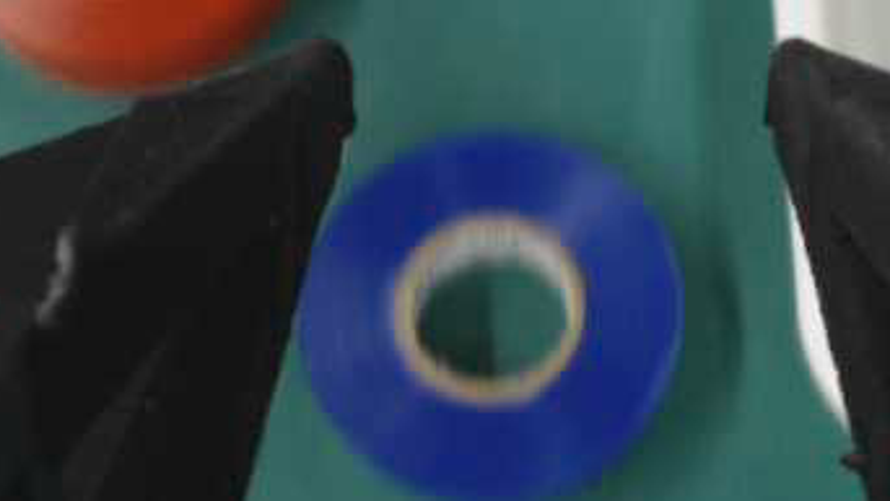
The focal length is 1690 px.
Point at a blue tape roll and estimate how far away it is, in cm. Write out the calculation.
Location: (525, 445)
Edge pixels: (407, 483), (573, 151)
Size in pixels = √((573 − 407)² + (483 − 151)²) = 371 px
Real size ≈ 7.2 cm
Depth = focal length × real size ÷ size in pixels = 1690 × 7.2 ÷ 371 = 32.8 cm
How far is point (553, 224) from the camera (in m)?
0.333
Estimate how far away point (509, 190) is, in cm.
33.6
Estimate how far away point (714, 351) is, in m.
0.341
